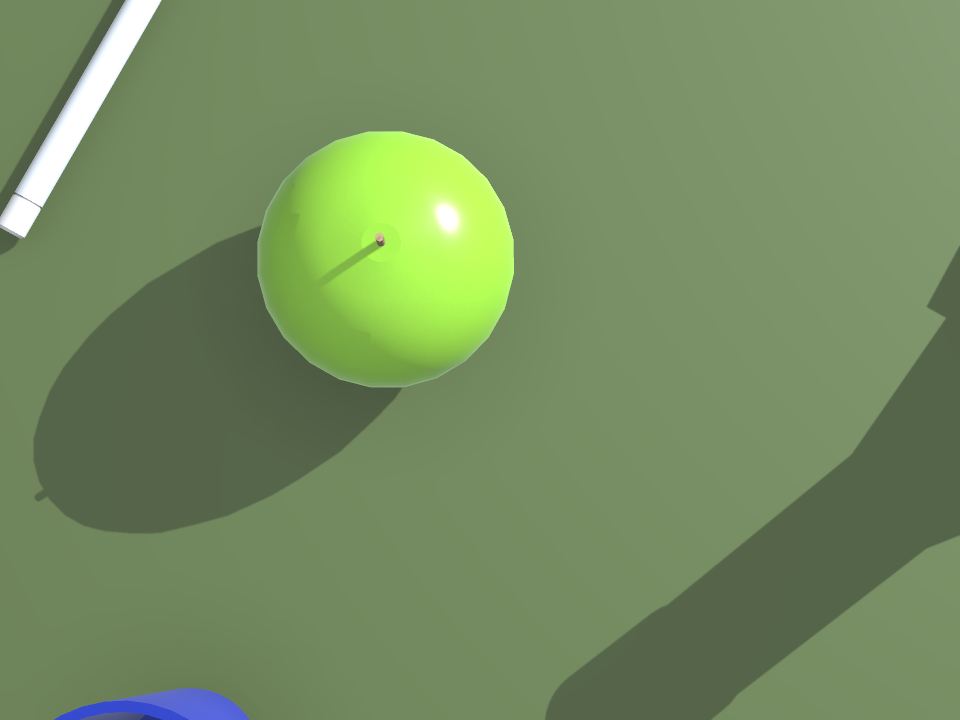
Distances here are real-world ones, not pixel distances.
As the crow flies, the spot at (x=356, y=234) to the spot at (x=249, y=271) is 8.4 cm.
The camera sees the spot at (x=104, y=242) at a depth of 55.2 cm.
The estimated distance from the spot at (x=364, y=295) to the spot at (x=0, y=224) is 14.2 cm.
